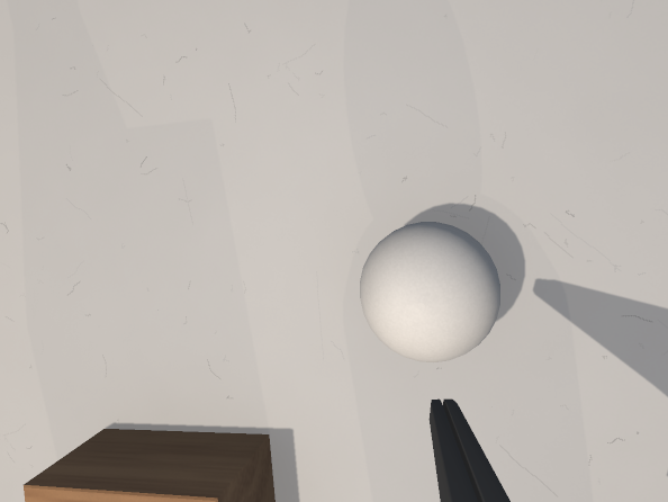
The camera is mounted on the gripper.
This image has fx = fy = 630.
**For a student exercise: find the displacement, in the gripper frame, from the fingertips to the spot at (637,428). Use cm.**
Right 8 cm, down 5 cm, forward 4 cm

**What's the horizontal offset of the spot at (521,52) from the tool tip in this view (cm)?**
Right 4 cm

**Vertically, in the tool's frame, how far is it from the tool tip's line to the spot at (521,52) (cm)?**
Up 5 cm

**Are my fingertips within 2 cm of the ball at (430,292)? Return a boolean.**
False

**Looking down the gripper's axis, how far ahead of the tips is the spot at (521,52) (cm)?**
10 cm

